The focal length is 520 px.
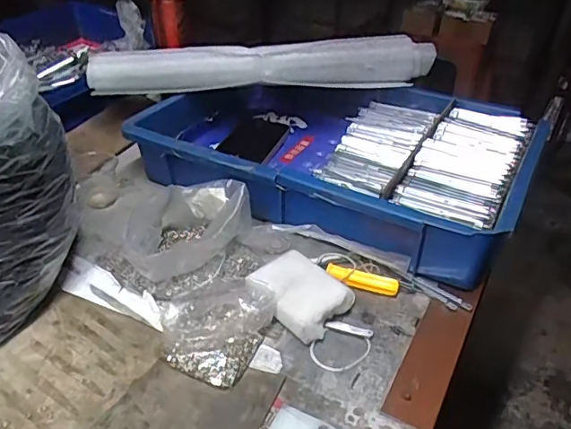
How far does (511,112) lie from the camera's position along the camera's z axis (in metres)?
0.628

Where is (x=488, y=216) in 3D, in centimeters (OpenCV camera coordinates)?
(18.7, 0.2, 47.9)

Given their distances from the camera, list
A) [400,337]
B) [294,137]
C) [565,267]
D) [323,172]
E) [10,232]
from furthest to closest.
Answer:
[565,267] > [294,137] > [323,172] > [400,337] > [10,232]

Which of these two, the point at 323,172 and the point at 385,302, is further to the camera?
the point at 323,172

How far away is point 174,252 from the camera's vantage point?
0.460m

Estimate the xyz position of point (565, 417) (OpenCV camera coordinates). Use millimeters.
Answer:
(582, 423, 1081)

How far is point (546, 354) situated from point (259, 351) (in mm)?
1001

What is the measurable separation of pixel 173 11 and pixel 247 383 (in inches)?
19.91

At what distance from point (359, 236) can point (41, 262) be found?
28.5 centimetres

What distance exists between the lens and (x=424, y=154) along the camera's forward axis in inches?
21.53

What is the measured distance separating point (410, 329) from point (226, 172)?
0.775ft

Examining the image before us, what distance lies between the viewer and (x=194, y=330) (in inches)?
15.95

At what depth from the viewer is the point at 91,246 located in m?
0.534

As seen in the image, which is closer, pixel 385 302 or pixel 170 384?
pixel 170 384

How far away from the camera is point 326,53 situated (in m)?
0.639

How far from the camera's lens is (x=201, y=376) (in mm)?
407

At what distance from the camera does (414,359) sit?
42.4cm

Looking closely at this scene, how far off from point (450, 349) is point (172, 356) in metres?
0.229

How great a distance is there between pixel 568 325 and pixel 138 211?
116.8cm

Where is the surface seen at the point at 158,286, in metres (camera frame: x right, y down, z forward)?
(-0.116, 0.066, 0.472)

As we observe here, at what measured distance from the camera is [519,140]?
584mm

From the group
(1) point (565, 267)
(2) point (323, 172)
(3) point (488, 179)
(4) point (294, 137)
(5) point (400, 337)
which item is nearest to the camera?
(5) point (400, 337)

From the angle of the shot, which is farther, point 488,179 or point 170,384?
point 488,179
